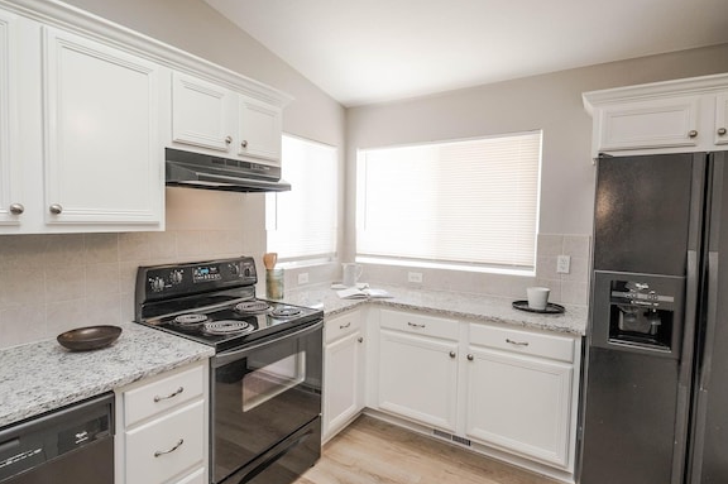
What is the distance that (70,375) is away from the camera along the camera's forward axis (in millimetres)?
1263

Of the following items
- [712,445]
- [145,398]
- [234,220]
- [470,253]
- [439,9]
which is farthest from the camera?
[470,253]

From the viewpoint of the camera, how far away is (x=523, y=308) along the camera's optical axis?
2428 millimetres

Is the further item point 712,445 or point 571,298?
point 571,298

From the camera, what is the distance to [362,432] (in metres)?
2.64

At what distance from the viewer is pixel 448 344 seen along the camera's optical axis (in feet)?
7.90

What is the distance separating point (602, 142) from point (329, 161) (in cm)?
197

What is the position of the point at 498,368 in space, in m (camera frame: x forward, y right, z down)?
(2.26, 0.77, 0.73)

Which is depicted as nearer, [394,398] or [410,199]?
[394,398]

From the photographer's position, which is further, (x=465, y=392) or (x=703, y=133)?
(x=465, y=392)

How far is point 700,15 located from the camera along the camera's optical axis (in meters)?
1.95

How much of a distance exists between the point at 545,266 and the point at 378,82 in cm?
177

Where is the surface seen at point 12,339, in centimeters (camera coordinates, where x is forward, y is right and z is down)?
(150, -141, 39)

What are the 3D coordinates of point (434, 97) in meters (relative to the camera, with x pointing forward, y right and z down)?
(2.98, 0.54, -1.11)

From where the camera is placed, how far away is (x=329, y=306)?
238 cm

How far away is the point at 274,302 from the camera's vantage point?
2.37 metres

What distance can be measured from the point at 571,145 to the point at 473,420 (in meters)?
1.83

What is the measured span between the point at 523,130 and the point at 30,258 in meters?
2.83

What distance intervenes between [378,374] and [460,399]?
57 cm

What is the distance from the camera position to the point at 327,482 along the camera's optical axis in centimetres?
213

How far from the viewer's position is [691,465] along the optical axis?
175 centimetres

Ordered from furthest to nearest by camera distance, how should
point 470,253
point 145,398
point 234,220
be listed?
point 470,253
point 234,220
point 145,398

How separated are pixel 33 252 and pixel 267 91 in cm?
136
